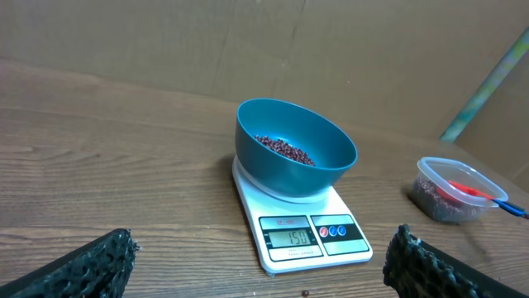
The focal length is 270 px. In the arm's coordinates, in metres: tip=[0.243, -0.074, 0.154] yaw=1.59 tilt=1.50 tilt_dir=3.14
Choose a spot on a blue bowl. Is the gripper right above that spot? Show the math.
Blue bowl: at (273, 118)
Spot straight below the gripper: below the image
Error right in the image ≈ 0.042 m
Error up in the image ≈ 0.332 m
Image right, in the arm's axes = (cos(yaw), sin(yaw)) = (cos(1.59), sin(1.59)) = (-0.019, 1.000)
Image up, in the arm's axes = (-sin(yaw), cos(yaw)) = (-1.000, -0.019)
Move = error right × image right + error up × image up = 0.042 × (-0.019, 1.000) + 0.332 × (-1.000, -0.019) = (-0.333, 0.036) m
Target = tip + move = (0.243, -0.074) + (-0.333, 0.036) = (-0.090, -0.038) m
Length of the move = √((-0.333)² + 0.036²) = 0.335 m
Lined up (within 0.02 m)? 0.335 ≥ 0.02, so no
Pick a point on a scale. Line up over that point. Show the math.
Scale: at (309, 237)
Spot straight below the gripper: below the image
Error right in the image ≈ 0.105 m
Error up in the image ≈ 0.158 m
Image right, in the arm's axes = (cos(yaw), sin(yaw)) = (cos(1.59), sin(1.59)) = (-0.019, 1.000)
Image up, in the arm's axes = (-sin(yaw), cos(yaw)) = (-1.000, -0.019)
Move = error right × image right + error up × image up = 0.105 × (-0.019, 1.000) + 0.158 × (-1.000, -0.019) = (-0.160, 0.102) m
Target = tip + move = (0.243, -0.074) + (-0.160, 0.102) = (0.083, 0.028) m
Length of the move = √((-0.160)² + 0.102²) = 0.190 m
Lined up to begin with (within 0.02 m)? 0.190 ≥ 0.02, so no
